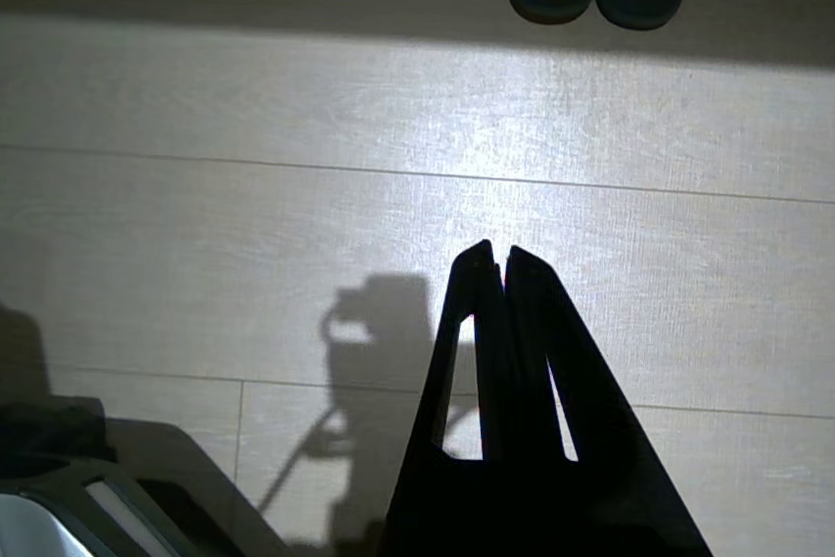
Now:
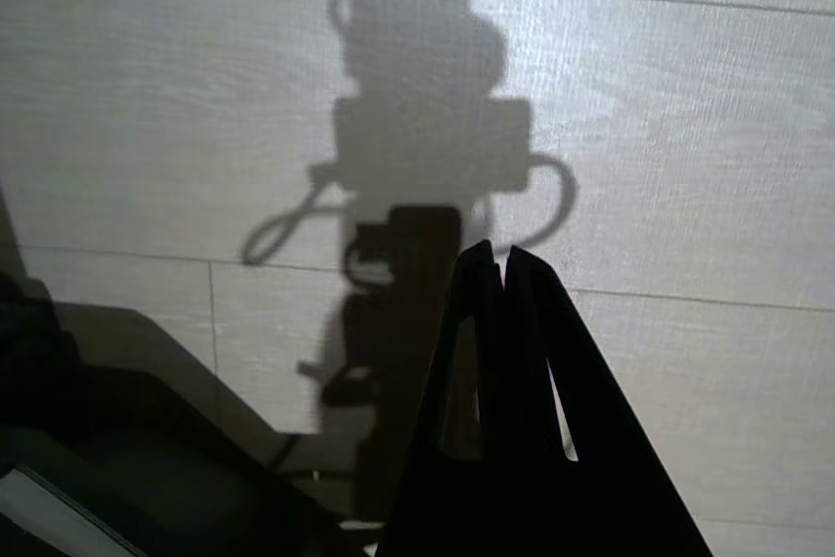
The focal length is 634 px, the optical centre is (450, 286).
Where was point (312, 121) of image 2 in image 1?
[334, 270]
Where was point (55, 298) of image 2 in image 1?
[108, 414]
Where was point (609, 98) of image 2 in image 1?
[550, 250]
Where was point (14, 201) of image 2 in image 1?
[92, 333]
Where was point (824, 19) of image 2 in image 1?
[690, 196]
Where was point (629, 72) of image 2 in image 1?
[562, 232]
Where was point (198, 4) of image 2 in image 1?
[259, 190]
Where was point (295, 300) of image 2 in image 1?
[309, 413]
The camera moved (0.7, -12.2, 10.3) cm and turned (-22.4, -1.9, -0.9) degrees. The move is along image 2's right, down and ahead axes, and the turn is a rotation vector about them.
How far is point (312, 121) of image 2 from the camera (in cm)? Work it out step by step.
Match in image 1: (334, 270)
Lens distortion: small
Without the rotation = (334, 270) rotated by (22.4, 1.9, 0.9) degrees = (348, 5)
Parallax in y = 5 - 121 = -116 px
Pixels from centre = 5 - 286 = -281 px
Depth = (focal length * move down - pixels from centre * move ahead) / parallax = (634 * (-12.2) - (-281) * 10.3) / (-116) = (-7734.8 - (-2894.3)) / (-116) = -4840.5 / (-116) = 41.7 cm
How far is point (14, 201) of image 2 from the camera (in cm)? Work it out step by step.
Match in image 1: (92, 333)
Lens distortion: small
Without the rotation = (92, 333) rotated by (22.4, 1.9, 0.9) degrees = (103, 74)
Parallax in y = 74 - 201 = -127 px
Pixels from centre = 74 - 286 = -212 px
Depth = (focal length * move down - pixels from centre * move ahead) / parallax = (634 * (-12.2) - (-212) * 10.3) / (-127) = (-7734.8 - (-2183.6)) / (-127) = -5551.2 / (-127) = 43.7 cm
